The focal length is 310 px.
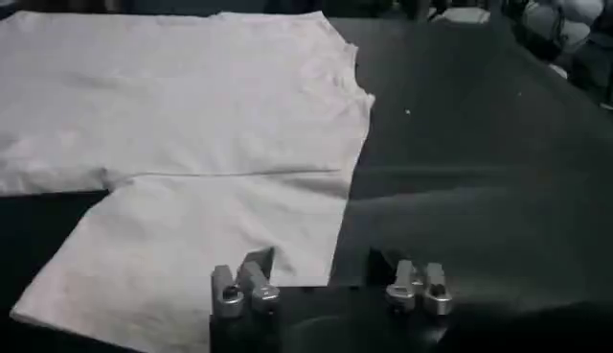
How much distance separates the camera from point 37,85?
39.6 centimetres

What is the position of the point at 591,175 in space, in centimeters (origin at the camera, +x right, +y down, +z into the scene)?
(27.2, -0.6, 29.7)

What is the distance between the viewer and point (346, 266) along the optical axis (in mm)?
218

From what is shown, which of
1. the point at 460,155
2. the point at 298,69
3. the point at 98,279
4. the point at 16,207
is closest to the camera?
the point at 98,279

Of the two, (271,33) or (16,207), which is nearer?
(16,207)

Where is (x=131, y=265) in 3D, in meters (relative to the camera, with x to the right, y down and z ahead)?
(-0.120, 0.057, 0.209)

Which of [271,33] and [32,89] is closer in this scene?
[32,89]

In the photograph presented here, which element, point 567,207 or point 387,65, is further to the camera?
point 387,65

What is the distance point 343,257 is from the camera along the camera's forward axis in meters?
0.224

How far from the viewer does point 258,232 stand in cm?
23.5

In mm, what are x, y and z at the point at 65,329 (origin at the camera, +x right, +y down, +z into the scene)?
(-142, 87, 181)

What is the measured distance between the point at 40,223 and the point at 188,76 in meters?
0.255

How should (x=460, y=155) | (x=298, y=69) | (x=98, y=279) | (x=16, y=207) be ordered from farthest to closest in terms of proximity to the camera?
(x=298, y=69)
(x=460, y=155)
(x=16, y=207)
(x=98, y=279)

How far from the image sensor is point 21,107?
357 mm

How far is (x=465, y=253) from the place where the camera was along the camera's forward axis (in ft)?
0.753

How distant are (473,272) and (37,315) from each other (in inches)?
10.94

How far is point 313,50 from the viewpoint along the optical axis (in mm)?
490

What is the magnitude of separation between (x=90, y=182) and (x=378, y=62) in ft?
1.343

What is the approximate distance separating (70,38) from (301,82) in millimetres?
405

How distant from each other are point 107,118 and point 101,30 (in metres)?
0.306

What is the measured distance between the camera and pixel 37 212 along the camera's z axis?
0.822 ft

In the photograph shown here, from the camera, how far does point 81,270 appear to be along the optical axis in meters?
0.205

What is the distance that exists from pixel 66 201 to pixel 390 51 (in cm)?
48.1
